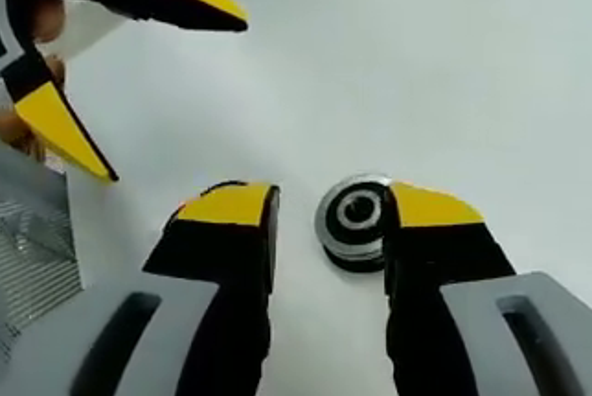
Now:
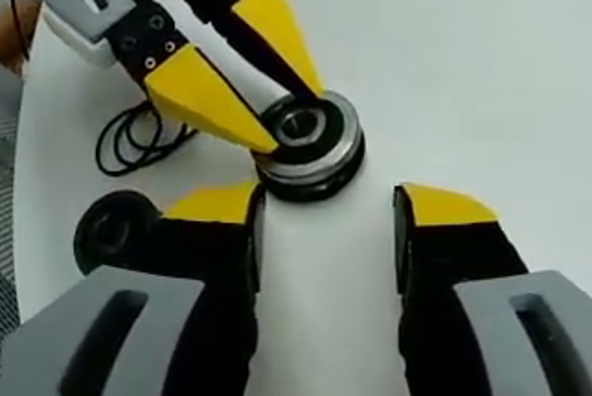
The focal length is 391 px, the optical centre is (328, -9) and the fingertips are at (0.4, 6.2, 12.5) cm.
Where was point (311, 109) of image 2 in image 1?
[368, 194]
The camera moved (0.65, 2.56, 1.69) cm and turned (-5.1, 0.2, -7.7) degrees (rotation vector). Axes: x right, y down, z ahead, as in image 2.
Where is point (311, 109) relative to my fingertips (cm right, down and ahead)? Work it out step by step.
In image 1: (368, 194)
Lens distortion: too large to triangulate
Estimated depth ~ 14.0 cm
Right of the camera ~ -0.6 cm
Down from the camera ~ 4.4 cm
From the fingertips = (right, down, depth) - fingertips = (-0.6, 4.4, 14.0) - (0.4, 6.2, 12.5) = (-1.0, -1.8, 1.5) cm
Would closing now pinch that exact spot? no
